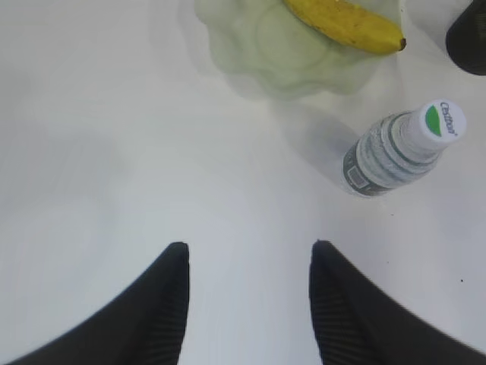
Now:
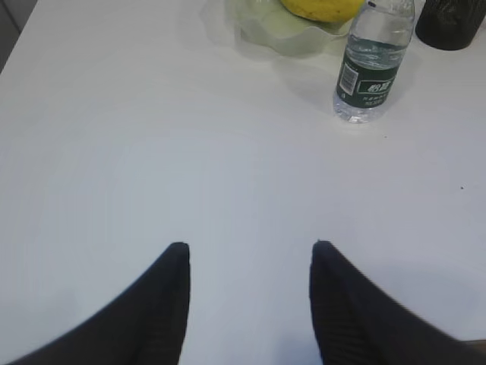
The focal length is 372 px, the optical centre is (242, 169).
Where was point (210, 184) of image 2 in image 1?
[208, 280]
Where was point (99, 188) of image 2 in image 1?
[96, 292]
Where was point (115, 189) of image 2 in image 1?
[113, 292]
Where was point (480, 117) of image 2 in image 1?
out of view
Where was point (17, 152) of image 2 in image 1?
[2, 248]
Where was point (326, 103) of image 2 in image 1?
[329, 166]
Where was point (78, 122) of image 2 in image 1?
[58, 203]
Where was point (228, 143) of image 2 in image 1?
[223, 225]
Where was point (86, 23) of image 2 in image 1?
[36, 37]
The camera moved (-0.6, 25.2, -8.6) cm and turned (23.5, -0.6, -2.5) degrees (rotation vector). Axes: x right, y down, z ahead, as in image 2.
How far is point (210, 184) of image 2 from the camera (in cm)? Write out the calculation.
Match in image 1: (208, 280)
Lens distortion: small
Corrected for the turn = (208, 280) rotated by (-23.5, 0.6, 2.5) degrees = (194, 480)
Shift in y = 480 − 184 = 296 px
Pixels from centre = 480 − 169 = 311 px
Depth = (focal length × move down − pixels from centre × move ahead) ÷ shift = (372 × 25.2 − 311 × (-8.6)) ÷ 296 = (9374.4 − (-2674.6)) ÷ 296 = 12049 ÷ 296 = 40.7 cm
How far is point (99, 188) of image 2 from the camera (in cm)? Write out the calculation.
Match in image 1: (96, 292)
Lens distortion: small
Corrected for the turn = (96, 292) rotated by (-23.5, 0.6, 2.5) degrees = (52, 491)
Shift in y = 491 − 188 = 303 px
Pixels from centre = 491 − 169 = 322 px
Depth = (focal length × move down − pixels from centre × move ahead) ÷ shift = (372 × 25.2 − 322 × (-8.6)) ÷ 303 = (9374.4 − (-2769.2)) ÷ 303 = 12143.6 ÷ 303 = 40.1 cm
